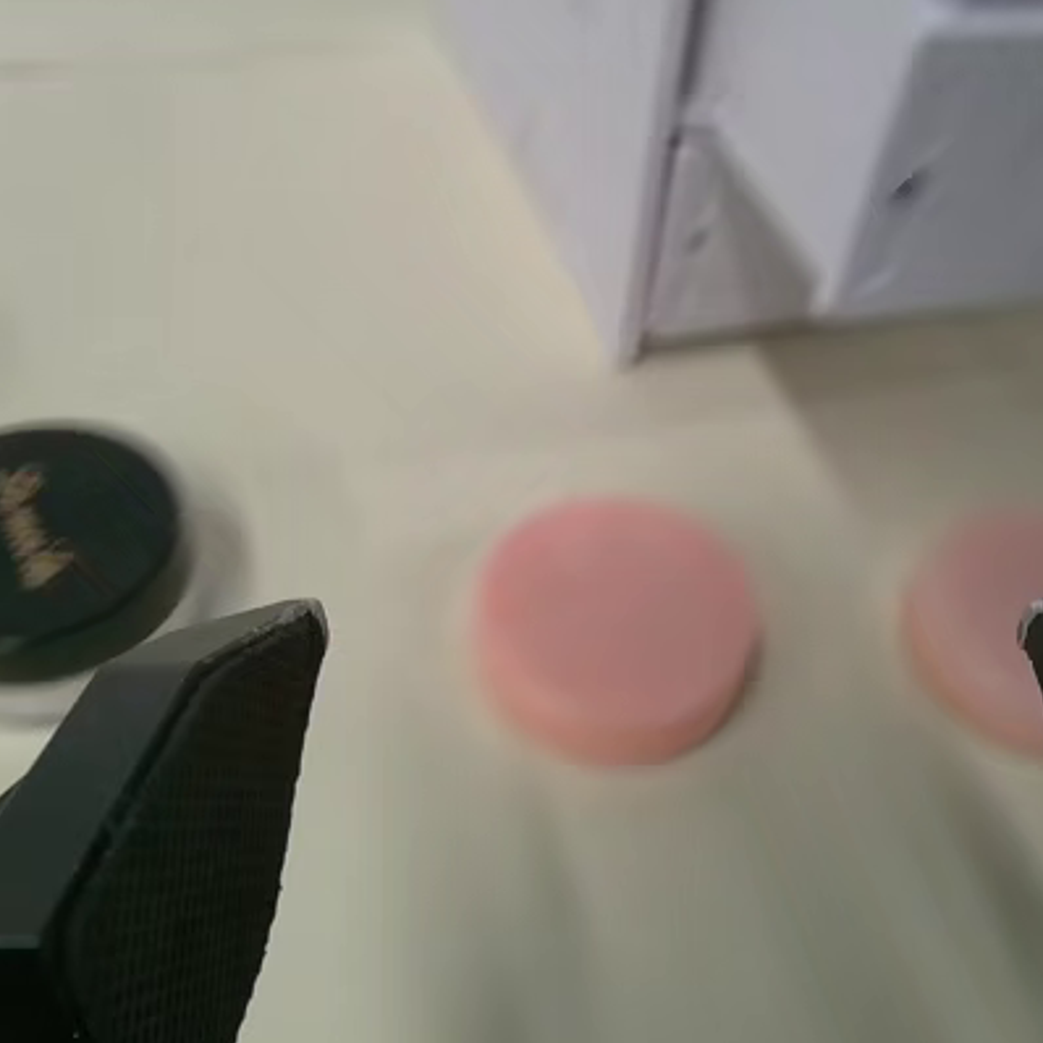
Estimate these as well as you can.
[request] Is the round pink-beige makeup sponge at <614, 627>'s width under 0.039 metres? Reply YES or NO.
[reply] NO
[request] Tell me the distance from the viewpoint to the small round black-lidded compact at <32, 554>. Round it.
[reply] 17 centimetres
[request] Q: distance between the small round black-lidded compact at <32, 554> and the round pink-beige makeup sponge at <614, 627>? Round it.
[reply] 10 centimetres
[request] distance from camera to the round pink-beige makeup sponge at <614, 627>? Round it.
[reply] 20 centimetres
